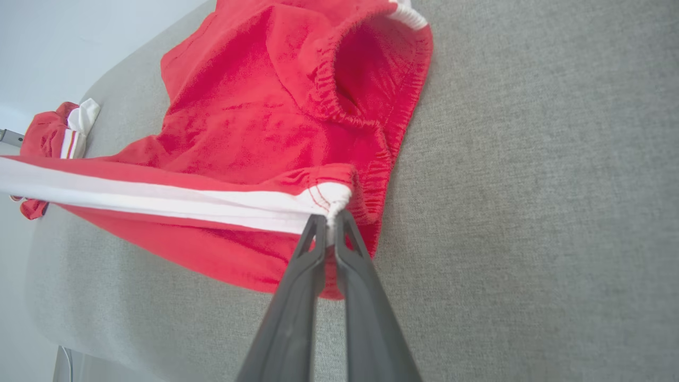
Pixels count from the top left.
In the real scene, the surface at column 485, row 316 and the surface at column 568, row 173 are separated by 7.8 cm, point to point.
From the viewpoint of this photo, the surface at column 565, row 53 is 12.7 cm away.
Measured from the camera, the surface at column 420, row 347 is 13.5 cm away.
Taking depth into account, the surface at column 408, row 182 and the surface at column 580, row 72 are 9.9 cm apart.
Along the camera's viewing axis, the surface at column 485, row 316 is 12.5 cm out.
